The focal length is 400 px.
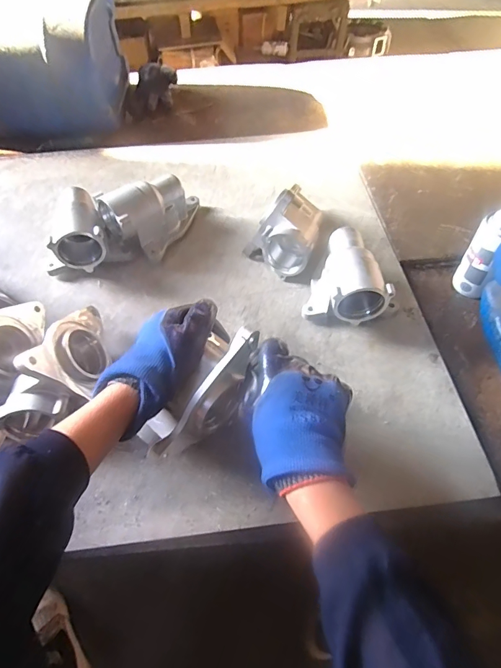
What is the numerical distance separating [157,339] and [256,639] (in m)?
0.62

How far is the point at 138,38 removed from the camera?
187.8 centimetres

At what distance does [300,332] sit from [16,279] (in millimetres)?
474

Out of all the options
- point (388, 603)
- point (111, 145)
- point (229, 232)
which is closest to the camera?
point (388, 603)

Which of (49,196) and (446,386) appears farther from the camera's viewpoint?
(49,196)

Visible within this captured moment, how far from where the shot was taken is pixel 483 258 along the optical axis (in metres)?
0.59

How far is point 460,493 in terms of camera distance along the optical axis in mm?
457

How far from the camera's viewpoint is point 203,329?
41.4 centimetres

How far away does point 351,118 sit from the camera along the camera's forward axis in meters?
1.00

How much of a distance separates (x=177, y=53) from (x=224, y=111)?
108.8 cm

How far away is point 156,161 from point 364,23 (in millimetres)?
1794

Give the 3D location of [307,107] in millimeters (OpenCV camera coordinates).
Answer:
(135, -540, 963)

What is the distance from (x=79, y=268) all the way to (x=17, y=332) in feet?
0.47

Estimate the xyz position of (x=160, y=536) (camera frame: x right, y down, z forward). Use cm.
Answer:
(-10.1, 22.6, 45.0)

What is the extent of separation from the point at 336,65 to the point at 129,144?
662 millimetres

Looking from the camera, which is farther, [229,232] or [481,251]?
[229,232]

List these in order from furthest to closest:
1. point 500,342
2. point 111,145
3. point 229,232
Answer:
1. point 111,145
2. point 229,232
3. point 500,342

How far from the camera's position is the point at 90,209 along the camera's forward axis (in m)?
0.64

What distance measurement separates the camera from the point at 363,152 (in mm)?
850

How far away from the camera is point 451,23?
7.165 feet

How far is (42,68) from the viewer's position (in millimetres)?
782

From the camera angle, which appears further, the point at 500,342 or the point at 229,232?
the point at 229,232

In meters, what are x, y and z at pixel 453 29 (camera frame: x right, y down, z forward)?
(1.095, -1.643, 2.178)
